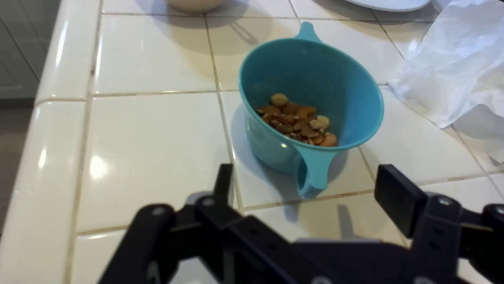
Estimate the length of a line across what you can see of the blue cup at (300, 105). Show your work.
Actual span ≈ 10.0 cm
Edge pixels: (255, 157), (347, 54)
Span in pixels = √((347 − 255)² + (157 − 54)²) = 138 px
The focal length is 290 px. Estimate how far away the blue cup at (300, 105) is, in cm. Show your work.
Depth = focal length × actual span / span in pixels = 290 × 10.0 / 138 = 21.0 cm
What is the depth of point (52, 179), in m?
0.186
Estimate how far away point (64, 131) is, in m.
0.207
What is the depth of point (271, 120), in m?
0.220
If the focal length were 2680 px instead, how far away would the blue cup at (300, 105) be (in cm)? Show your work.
Depth = focal length × actual span / span in pixels = 2680 × 10.0 / 138 = 194.2 cm
